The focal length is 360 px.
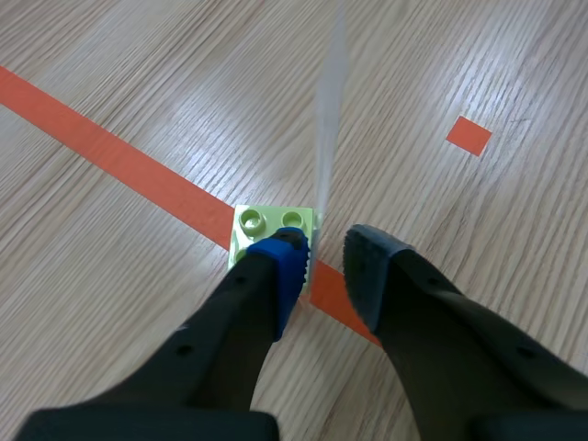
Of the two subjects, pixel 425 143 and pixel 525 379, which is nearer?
pixel 525 379

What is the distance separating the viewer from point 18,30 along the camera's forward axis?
0.234 m

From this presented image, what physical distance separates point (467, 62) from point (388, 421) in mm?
201

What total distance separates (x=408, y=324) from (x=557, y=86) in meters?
0.182

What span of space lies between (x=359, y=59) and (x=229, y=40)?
82 millimetres

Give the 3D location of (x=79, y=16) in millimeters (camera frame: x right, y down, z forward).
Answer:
(-144, -139, 236)

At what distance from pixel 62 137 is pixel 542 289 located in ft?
0.880

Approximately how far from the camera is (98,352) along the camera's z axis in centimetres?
16.9

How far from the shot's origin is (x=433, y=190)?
18.8cm

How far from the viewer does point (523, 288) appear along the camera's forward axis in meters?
0.170

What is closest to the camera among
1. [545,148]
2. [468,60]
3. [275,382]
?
[275,382]

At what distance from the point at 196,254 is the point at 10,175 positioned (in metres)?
0.120

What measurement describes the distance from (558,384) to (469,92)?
0.593 feet

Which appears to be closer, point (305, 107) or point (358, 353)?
point (358, 353)

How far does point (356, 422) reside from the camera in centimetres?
15.5

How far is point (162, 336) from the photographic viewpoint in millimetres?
170

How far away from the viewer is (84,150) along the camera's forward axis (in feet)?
0.669

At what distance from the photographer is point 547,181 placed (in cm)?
18.7

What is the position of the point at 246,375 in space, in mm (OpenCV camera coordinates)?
(-15, 43, 105)

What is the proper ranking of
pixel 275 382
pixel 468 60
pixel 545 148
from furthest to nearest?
pixel 468 60
pixel 545 148
pixel 275 382

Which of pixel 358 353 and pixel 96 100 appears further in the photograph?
pixel 96 100

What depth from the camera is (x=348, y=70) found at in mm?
214

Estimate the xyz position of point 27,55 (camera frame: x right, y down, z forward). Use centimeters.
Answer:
(-17.2, -10.9, 22.7)
